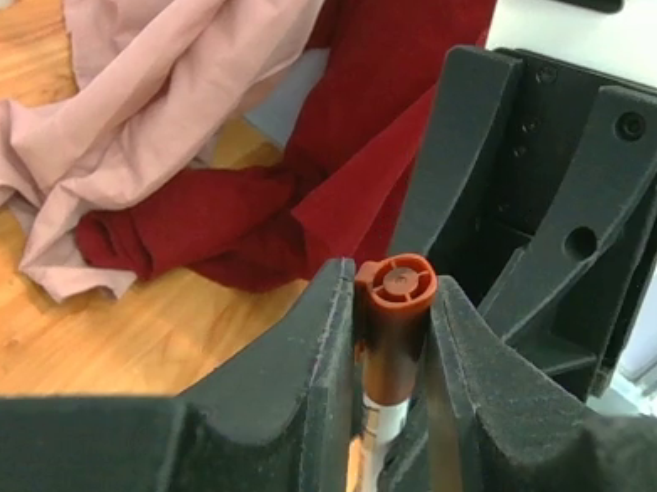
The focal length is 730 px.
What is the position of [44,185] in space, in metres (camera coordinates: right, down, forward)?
(-0.205, -0.045, 0.546)

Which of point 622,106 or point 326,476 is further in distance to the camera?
point 622,106

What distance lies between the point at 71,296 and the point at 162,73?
17.3 centimetres

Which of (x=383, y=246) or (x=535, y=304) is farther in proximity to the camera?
(x=383, y=246)

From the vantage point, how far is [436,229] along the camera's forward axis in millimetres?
197

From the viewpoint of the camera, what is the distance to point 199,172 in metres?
0.67

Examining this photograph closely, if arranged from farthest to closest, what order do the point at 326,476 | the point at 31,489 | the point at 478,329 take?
the point at 478,329 → the point at 326,476 → the point at 31,489

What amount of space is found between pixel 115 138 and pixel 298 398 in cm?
48.9

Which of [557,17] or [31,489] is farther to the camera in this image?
[557,17]

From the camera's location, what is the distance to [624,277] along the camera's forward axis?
0.635 feet

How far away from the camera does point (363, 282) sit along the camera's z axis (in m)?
0.13

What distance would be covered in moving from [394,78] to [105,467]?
0.57 meters

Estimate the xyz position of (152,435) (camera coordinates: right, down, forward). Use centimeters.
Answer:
(-0.8, 0.9, 3.5)

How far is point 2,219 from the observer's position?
57.7 centimetres

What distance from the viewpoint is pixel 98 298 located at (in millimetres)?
574

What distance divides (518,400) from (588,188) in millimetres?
115

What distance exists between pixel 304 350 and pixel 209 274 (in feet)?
1.83

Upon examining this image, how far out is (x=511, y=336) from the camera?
0.18 metres

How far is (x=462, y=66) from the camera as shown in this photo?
20.6 cm

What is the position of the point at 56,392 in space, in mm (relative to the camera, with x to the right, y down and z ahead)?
(-180, 97, 510)

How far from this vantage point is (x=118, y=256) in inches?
23.01

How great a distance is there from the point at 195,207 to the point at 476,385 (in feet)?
1.86

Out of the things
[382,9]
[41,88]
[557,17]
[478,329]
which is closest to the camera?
[478,329]
